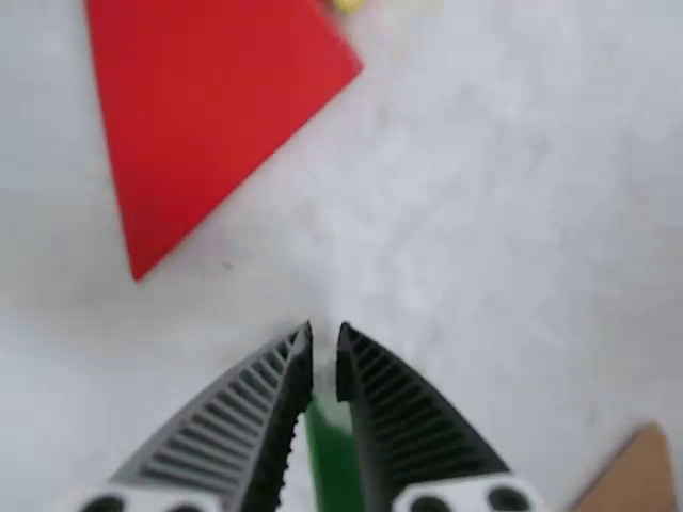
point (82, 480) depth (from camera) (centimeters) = 15.5
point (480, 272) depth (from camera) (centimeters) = 12.3
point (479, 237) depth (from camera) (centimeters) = 12.0
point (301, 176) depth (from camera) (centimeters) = 11.4
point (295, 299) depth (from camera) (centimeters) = 12.7
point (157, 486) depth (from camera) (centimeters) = 7.7
